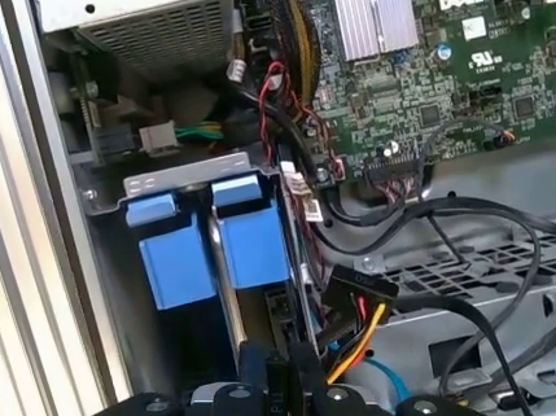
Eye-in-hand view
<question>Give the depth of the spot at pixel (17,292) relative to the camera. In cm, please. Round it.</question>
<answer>approximately 34 cm</answer>
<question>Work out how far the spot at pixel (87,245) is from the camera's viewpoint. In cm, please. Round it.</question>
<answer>approximately 16 cm</answer>
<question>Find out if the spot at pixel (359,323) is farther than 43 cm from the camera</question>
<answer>no</answer>
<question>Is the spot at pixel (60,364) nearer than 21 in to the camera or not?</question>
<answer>yes</answer>
